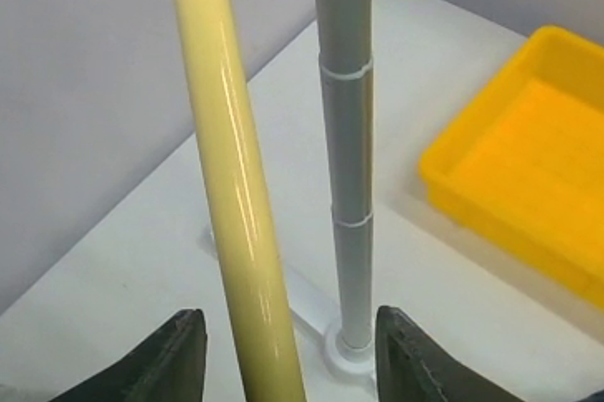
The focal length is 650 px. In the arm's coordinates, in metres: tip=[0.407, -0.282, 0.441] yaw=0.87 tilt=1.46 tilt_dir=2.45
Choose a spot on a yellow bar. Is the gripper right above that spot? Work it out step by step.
Yellow bar: at (239, 211)
Going straight down, the gripper lands at: (287, 325)
Error right in the image ≈ -0.005 m
Error up in the image ≈ 0.003 m
Image right, in the arm's axes = (cos(yaw), sin(yaw)) = (cos(0.87), sin(0.87)) = (0.645, 0.764)
Image up, in the arm's axes = (-sin(yaw), cos(yaw)) = (-0.764, 0.645)
Move = error right × image right + error up × image up = -0.005 × (0.645, 0.764) + 0.003 × (-0.764, 0.645) = (-0.006, -0.002) m
New position = tip + move = (0.407, -0.282) + (-0.006, -0.002) = (0.401, -0.284) m
Length of the move = √((-0.006)² + (-0.002)²) = 0.006 m
Lined up (within 0.02 m)? 0.006 < 0.02, so yes
